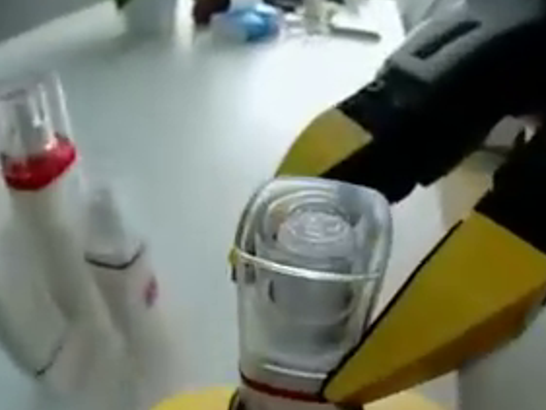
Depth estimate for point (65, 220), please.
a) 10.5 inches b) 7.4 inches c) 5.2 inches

b) 7.4 inches

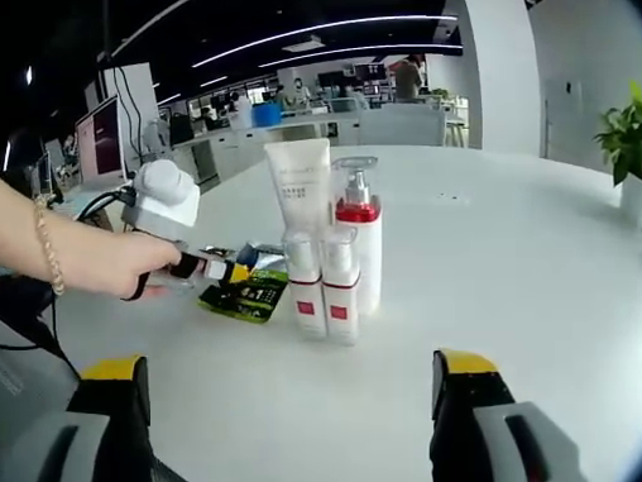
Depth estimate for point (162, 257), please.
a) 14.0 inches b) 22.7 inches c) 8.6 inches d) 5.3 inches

c) 8.6 inches

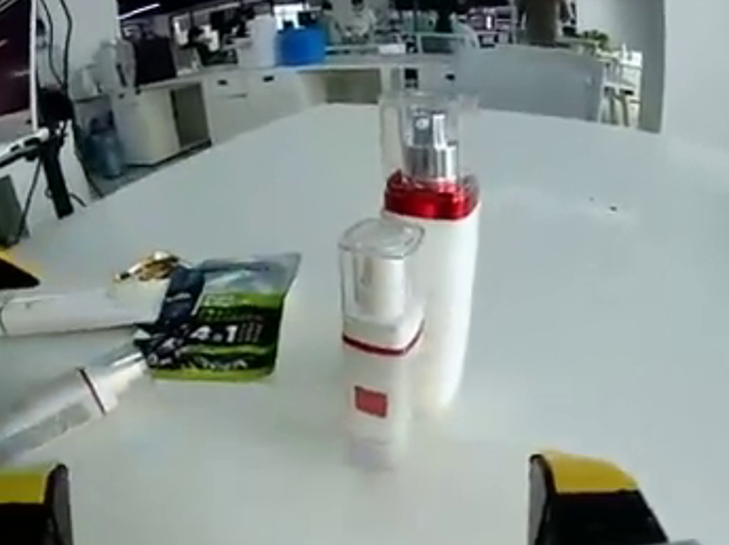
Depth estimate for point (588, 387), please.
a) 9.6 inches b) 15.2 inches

a) 9.6 inches

